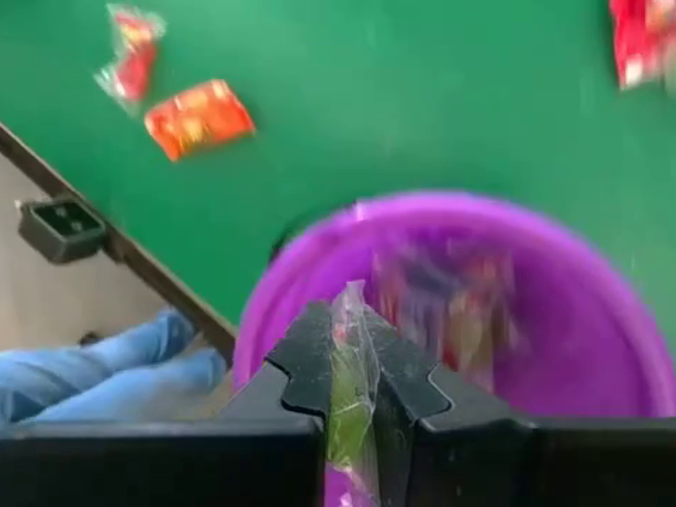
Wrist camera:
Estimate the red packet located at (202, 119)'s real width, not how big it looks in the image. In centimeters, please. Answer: 4 centimeters
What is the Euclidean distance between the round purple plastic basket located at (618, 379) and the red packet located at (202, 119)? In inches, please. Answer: 11 inches
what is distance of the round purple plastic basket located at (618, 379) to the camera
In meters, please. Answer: 0.17 meters
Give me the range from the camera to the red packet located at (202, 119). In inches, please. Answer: 12 inches
